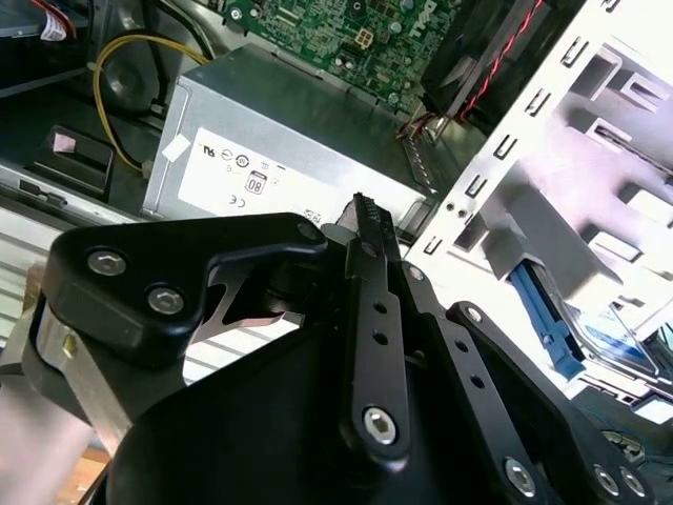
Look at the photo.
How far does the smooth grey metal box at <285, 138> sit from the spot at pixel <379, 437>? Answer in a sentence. Between the spot at pixel <379, 437> and the smooth grey metal box at <285, 138>, the distance is 0.165 m.
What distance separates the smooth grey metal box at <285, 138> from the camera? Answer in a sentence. The range from the camera to the smooth grey metal box at <285, 138> is 0.203 m.
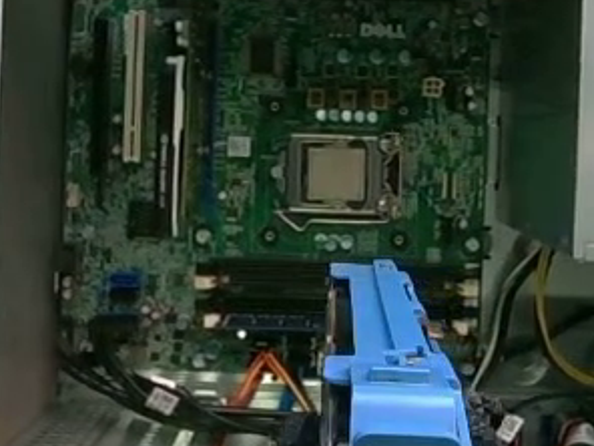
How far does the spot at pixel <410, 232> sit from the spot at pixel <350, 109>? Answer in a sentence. Between the spot at pixel <350, 109> and the spot at pixel <410, 232>, the distance is 0.079 m.
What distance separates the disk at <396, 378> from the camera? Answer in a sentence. The range from the camera to the disk at <396, 378> is 0.152 m.
